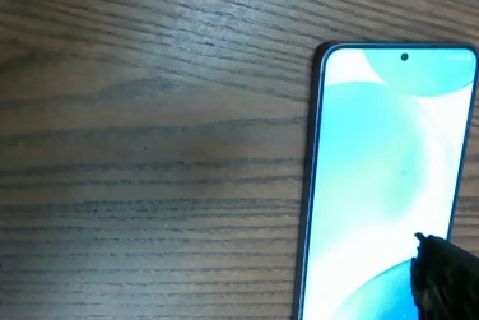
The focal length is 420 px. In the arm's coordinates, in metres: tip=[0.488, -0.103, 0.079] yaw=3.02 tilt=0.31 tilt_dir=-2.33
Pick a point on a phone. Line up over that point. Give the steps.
Phone: at (394, 88)
Spot straight below the gripper: (155, 152)
Gap right in the image ≈ 0.100 m
Gap up in the image ≈ 0.027 m
Image right, in the arm's axes = (cos(yaw), sin(yaw)) = (cos(3.02), sin(3.02)) = (-0.993, 0.121)
Image up, in the arm's axes = (-sin(yaw), cos(yaw)) = (-0.121, -0.993)
Move = gap right · image right + gap up · image up = 0.100 · (-0.993, 0.121) + 0.027 · (-0.121, -0.993) = (-0.103, -0.015) m
Target = tip + move = (0.488, -0.103) + (-0.103, -0.015) = (0.385, -0.118) m
Distance to move = √((-0.103)² + (-0.015)²) = 0.104 m
Lined up already (within 0.02 m)? 0.104 ≥ 0.02, so no
